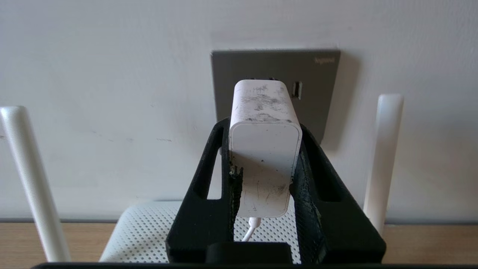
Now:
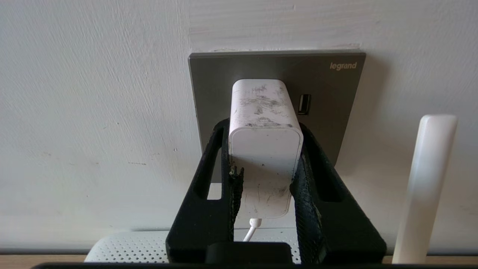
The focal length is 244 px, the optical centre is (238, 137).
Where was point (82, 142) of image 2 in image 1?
[122, 121]
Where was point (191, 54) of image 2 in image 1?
[212, 52]
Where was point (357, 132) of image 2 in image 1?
[339, 113]
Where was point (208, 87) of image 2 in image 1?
[225, 76]
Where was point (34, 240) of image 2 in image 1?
[73, 209]
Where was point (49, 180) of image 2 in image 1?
[91, 154]
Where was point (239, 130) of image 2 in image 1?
moved
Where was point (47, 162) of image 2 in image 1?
[92, 139]
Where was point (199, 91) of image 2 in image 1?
[218, 79]
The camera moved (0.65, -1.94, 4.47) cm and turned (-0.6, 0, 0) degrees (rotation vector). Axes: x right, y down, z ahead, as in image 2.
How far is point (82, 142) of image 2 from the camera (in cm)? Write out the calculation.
In image 1: (122, 121)
Lens distortion: small
Corrected for the turn = (122, 121) rotated by (0.6, 0, 0) degrees = (122, 118)
Disparity in x = 122 - 82 = 40 px
Pixels from centre = 122 - 238 = -116 px
Depth = (focal length * move right - pixels from centre * move ahead) / disparity = (244 * 0.65 - (-116) * 4.47) / 40 = (158.6 - (-518.52)) / 40 = 677.12 / 40 = 16.9 cm
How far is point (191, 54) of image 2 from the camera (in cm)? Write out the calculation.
In image 1: (212, 52)
Lens distortion: small
Corrected for the turn = (212, 52) rotated by (0.6, 0, 0) degrees = (212, 49)
Disparity in x = 212 - 191 = 21 px
Pixels from centre = 212 - 238 = -26 px
Depth = (focal length * move right - pixels from centre * move ahead) / disparity = (244 * 0.65 - (-26) * 4.47) / 21 = (158.6 - (-116.22)) / 21 = 274.82 / 21 = 13.1 cm
